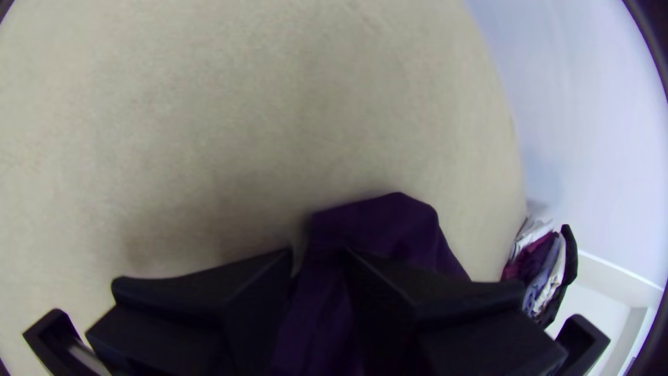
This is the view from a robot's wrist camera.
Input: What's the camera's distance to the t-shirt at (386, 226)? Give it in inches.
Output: ~5.3 in
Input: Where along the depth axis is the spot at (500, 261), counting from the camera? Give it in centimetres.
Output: ~38.1 cm
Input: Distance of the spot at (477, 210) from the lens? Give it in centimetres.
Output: ~23.0 cm
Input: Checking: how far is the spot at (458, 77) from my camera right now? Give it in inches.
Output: ~6.3 in
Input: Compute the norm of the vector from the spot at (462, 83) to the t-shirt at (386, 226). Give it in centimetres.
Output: ~14.6 cm
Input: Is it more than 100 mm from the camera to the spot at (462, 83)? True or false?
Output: true
